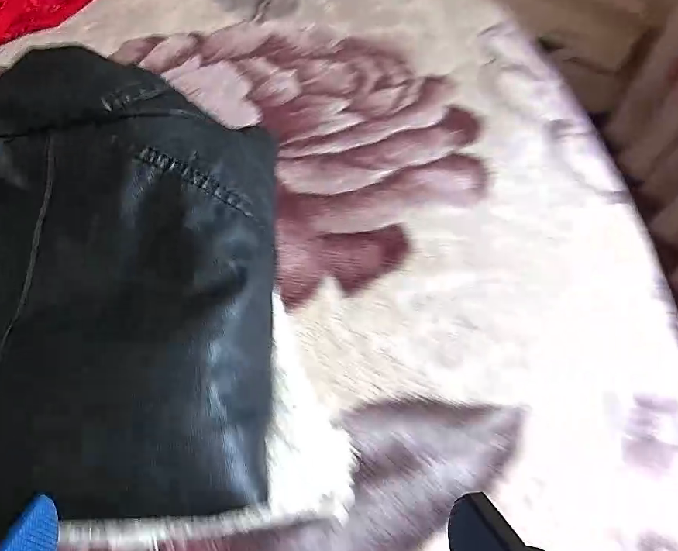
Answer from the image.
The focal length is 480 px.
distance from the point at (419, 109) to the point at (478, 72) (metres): 0.157
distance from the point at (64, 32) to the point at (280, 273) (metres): 0.544
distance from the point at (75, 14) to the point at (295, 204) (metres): 0.527
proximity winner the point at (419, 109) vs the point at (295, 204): point at (295, 204)
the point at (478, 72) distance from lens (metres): 0.647
